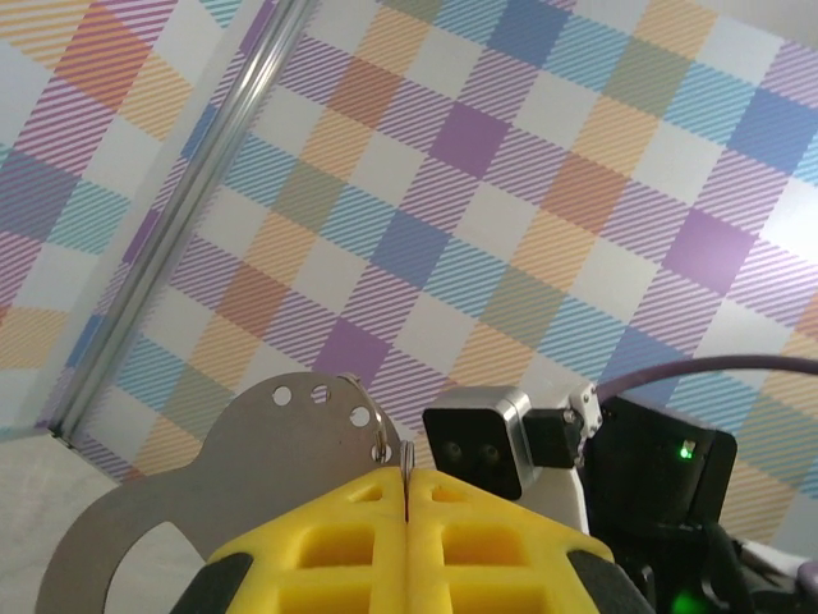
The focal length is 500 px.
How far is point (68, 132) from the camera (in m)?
0.558
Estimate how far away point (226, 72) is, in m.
0.731
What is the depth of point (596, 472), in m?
0.253
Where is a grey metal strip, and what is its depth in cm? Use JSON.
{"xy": [220, 146], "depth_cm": 75.3}
